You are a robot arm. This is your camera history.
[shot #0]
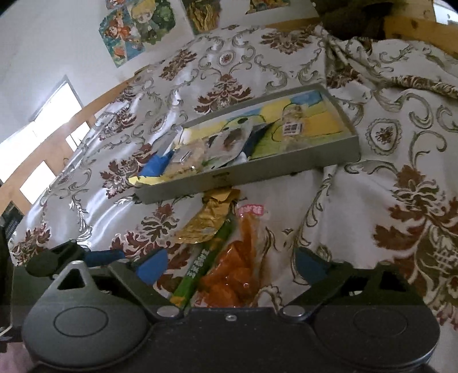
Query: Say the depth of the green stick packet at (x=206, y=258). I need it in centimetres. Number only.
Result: 23.7
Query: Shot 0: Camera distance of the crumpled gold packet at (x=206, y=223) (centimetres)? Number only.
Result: 26.0
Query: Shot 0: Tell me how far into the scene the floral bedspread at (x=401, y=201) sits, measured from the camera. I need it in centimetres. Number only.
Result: 17.0
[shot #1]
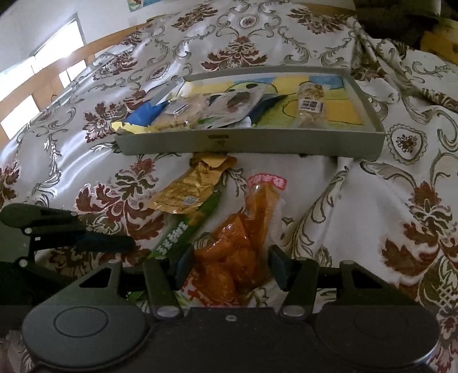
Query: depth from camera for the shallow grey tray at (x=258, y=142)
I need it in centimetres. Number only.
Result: 22.7
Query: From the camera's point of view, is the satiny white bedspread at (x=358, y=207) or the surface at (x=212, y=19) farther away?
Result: surface at (x=212, y=19)
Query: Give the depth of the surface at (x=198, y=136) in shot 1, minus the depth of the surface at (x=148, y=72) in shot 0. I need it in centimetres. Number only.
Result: -66.8
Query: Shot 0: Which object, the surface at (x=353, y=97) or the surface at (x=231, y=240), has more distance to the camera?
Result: surface at (x=353, y=97)
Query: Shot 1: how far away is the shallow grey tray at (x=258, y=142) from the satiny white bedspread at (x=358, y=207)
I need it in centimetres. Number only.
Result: 12.4
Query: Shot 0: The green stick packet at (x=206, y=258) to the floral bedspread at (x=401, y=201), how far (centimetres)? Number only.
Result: 22.4
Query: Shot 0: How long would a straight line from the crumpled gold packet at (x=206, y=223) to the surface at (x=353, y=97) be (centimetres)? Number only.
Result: 35.4
